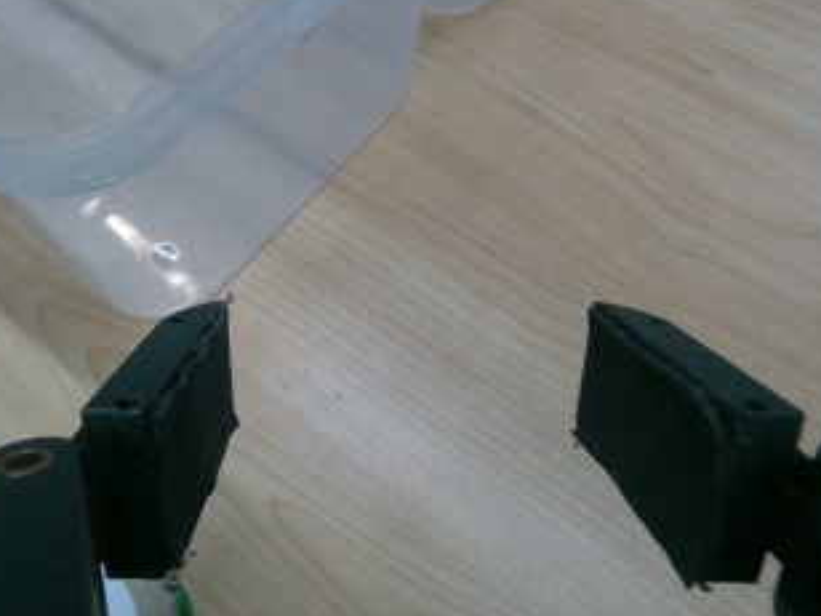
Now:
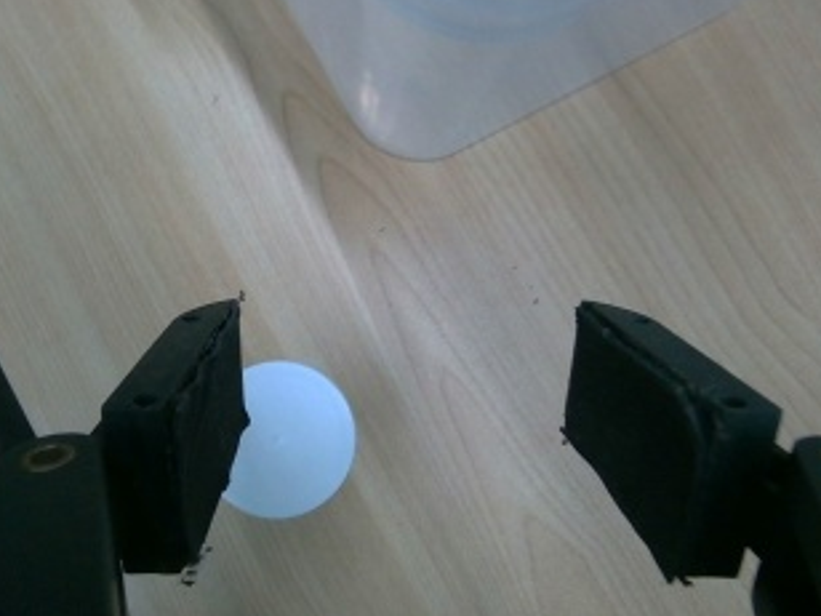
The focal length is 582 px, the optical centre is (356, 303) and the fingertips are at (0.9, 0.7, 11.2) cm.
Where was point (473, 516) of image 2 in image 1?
out of view
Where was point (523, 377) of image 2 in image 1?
[358, 476]
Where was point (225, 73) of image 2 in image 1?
out of view
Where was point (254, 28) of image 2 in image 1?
out of view
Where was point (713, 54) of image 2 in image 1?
[406, 137]
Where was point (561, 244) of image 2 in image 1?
[341, 335]
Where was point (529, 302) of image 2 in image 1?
[332, 400]
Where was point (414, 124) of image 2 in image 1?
[167, 285]
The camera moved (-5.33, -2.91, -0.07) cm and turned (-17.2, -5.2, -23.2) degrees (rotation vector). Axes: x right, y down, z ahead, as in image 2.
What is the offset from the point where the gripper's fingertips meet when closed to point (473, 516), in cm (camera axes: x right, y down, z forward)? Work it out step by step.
Same point in image 1: out of view, so can't triangulate
Estimated depth ≈ 20.2 cm
Right of the camera = (x − centre x) × depth ÷ focal length = (473 − 356) × 20.2 ÷ 582 = 4.1 cm
Down from the camera = (y − centre y) × depth ÷ focal length = (516 − 303) × 20.2 ÷ 582 = 7.4 cm
From the fingertips = (right, down, depth) − fingertips = (4.1, 7.4, 20.2) − (0.9, 0.7, 11.2) = (3.2, 6.7, 9.0) cm
Would closing now pinch that exact spot? no
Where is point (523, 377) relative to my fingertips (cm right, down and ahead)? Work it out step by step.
Same point in image 1: (358, 476)
Lens distortion: small
Without the rotation = (358, 476) rotated by (17.2, 5.2, 23.2) degrees = (377, 299)
Disparity in x = 377 − 523 = -146 px
Pixels from centre = 377 − 356 = 21 px
Depth = (focal length × move right − pixels from centre × move ahead) ÷ disparity = (582 × (-5.33) − 21 × (-0.07)) ÷ (-146) = (-3102.06 − (-1.47)) ÷ (-146) = -3100.59 ÷ (-146) = 21.2 cm
Right of the camera = (x − centre x) × depth ÷ focal length = (523 − 356) × 21.2 ÷ 582 = 6.1 cm
Down from the camera = (y − centre y) × depth ÷ focal length = (377 − 303) × 21.2 ÷ 582 = 2.7 cm
From the fingertips = (right, down, depth) − fingertips = (6.1, 2.7, 21.2) − (0.9, 0.7, 11.2) = (5.2, 2.0, 10.0) cm
Would closing now pinch that exact spot? no
